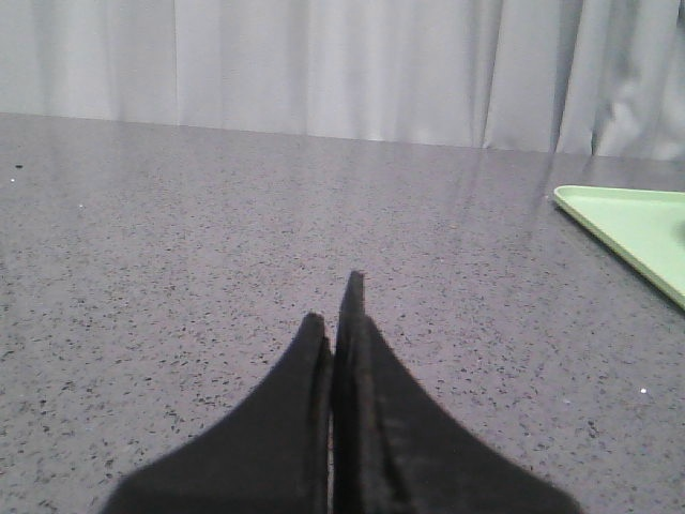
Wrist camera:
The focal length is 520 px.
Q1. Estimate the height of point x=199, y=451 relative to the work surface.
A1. around 11.0 cm

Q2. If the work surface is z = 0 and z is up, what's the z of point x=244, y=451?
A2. around 11.1 cm

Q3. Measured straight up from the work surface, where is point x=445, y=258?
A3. around 0.0 cm

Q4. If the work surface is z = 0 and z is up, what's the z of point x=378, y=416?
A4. around 10.9 cm

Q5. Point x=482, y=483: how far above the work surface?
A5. around 11.3 cm

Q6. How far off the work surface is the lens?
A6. around 16.2 cm

